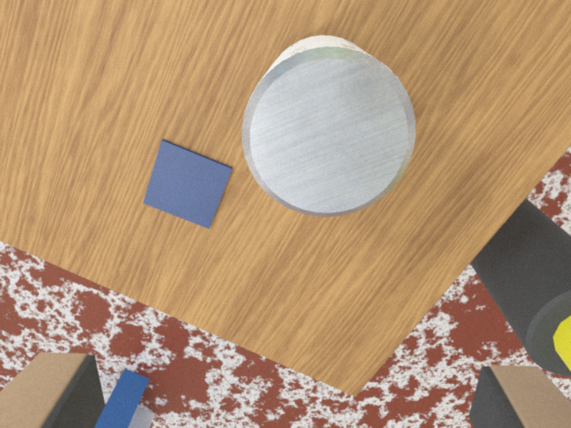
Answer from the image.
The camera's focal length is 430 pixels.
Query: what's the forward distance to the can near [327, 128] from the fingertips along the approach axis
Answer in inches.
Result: 4.4 inches.
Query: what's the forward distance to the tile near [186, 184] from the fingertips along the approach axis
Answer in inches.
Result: 8.8 inches.
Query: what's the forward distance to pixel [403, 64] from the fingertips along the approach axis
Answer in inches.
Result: 8.7 inches.
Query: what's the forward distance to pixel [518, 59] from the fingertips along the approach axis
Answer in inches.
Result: 8.6 inches.
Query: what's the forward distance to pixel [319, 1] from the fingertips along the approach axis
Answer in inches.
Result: 8.7 inches.
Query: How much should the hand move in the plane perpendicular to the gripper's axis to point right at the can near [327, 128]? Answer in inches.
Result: Right 0.6 inches / up 1.0 inches.
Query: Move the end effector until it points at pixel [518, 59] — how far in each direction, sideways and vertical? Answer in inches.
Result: Right 5.5 inches / up 1.8 inches.
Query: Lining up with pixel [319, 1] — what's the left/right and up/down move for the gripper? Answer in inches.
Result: Right 0.6 inches / up 3.0 inches.
